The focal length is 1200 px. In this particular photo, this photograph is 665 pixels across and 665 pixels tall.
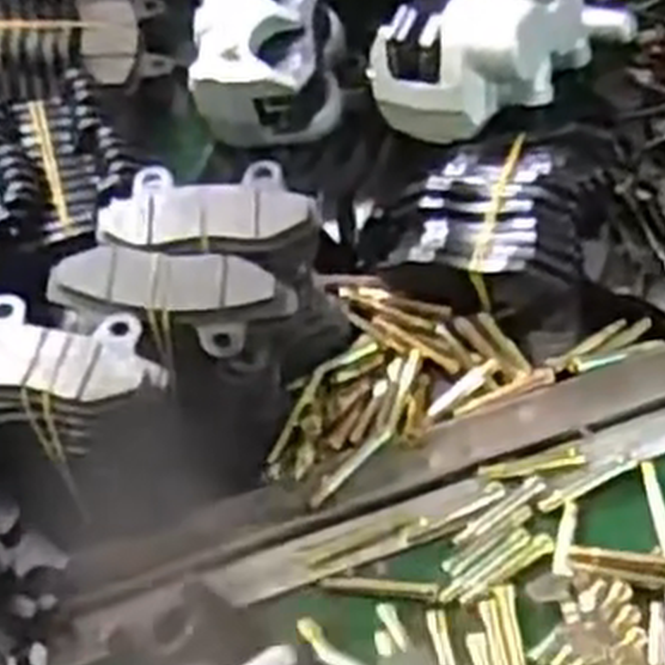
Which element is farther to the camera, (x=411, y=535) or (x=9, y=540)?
(x=411, y=535)

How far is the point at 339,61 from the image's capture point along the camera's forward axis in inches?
21.38

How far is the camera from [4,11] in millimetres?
566

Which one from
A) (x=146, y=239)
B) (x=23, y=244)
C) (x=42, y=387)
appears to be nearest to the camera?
(x=42, y=387)

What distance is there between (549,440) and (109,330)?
173 mm

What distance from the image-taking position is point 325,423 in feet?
1.482

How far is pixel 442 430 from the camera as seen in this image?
455mm

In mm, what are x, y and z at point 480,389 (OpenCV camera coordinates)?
(58, 23, 470)

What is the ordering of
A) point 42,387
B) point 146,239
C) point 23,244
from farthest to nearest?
1. point 23,244
2. point 146,239
3. point 42,387

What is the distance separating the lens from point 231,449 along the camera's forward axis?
44.1 centimetres

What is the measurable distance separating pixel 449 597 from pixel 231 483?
9.0 cm

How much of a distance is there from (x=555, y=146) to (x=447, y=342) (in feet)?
0.309

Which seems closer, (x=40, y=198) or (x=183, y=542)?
(x=183, y=542)

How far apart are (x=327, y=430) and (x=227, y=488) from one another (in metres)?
0.045

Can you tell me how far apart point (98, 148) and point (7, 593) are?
20.0cm

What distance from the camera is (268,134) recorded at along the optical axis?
530 mm

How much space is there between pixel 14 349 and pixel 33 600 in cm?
8.2

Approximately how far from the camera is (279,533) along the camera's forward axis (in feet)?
1.424

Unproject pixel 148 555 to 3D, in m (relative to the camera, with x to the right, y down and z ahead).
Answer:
(-0.065, 0.079, 0.419)

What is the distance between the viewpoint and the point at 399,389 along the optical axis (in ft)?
1.557

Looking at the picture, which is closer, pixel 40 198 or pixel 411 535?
pixel 411 535

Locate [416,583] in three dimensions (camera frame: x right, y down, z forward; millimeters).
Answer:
(30, 91, 426)

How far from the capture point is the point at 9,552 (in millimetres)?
392
